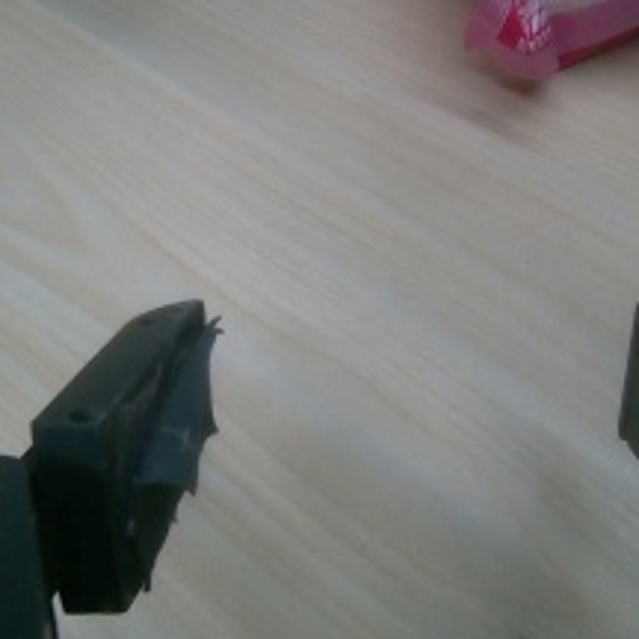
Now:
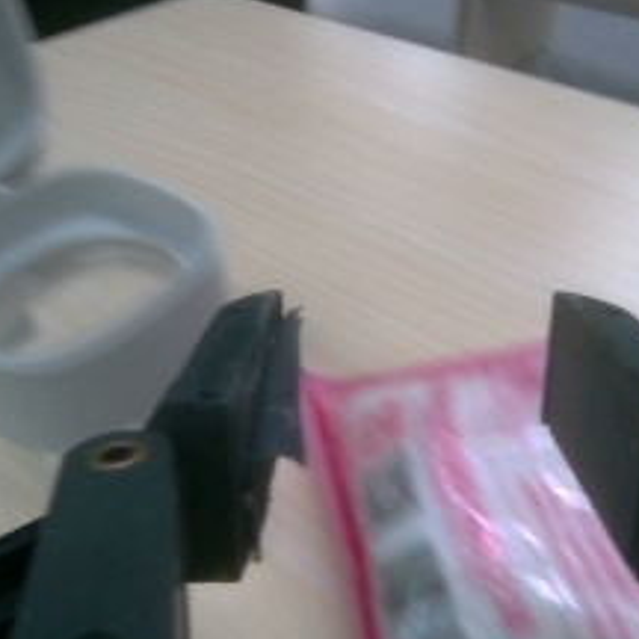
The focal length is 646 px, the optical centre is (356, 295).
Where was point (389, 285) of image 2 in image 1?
out of view
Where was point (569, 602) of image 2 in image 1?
out of view
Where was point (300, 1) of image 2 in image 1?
out of view
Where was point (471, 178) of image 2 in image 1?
out of view
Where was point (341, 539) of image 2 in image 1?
out of view
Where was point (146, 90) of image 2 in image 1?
out of view
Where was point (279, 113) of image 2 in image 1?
out of view
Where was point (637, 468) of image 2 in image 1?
on the gripper
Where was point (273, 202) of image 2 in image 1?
out of view
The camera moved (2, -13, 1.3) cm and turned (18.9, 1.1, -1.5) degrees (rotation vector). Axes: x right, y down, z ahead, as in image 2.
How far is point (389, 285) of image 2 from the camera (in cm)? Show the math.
Match in image 1: out of view, so can't triangulate
Depth by eye: about 31.9 cm
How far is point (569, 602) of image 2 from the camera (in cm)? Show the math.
Match in image 1: out of view, so can't triangulate
Depth by eye: about 15.8 cm
